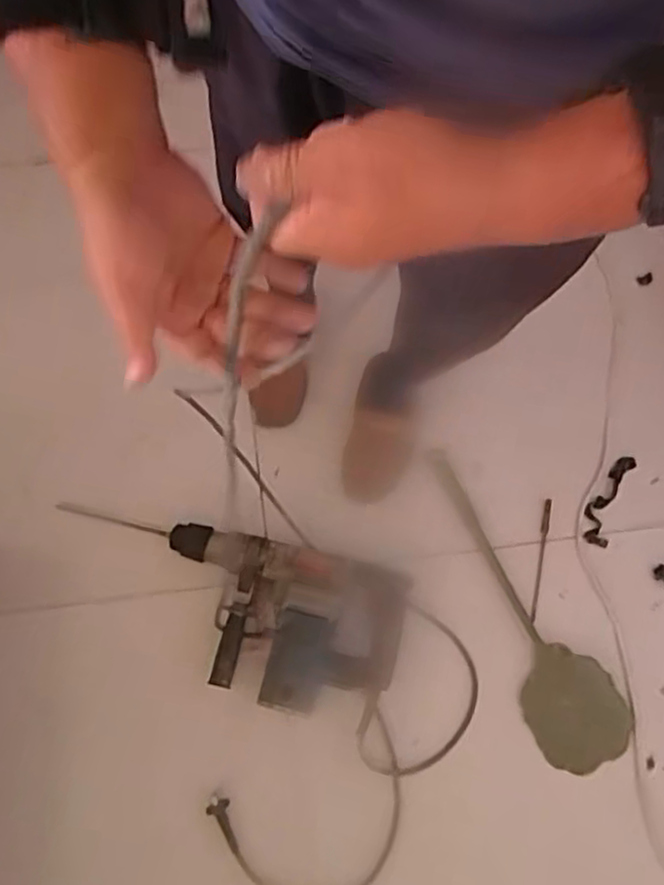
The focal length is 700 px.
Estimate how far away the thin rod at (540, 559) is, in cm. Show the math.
Opposite edges: (548, 498), (532, 621)
True size ≈ 19.5 cm
Size in the image = √((548 - 532)² + (621 - 498)²) = 124 px
Distance from the camera = focal length × true size / size in the image = 700 × 19.5 / 124 = 110.1 cm
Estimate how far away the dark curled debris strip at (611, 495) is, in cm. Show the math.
Opposite edges: (623, 456), (590, 544)
True size ≈ 15.3 cm
Size in the image = √((623 - 590)² + (544 - 456)²) = 94 px
Distance from the camera = focal length × true size / size in the image = 700 × 15.3 / 94 = 113.9 cm
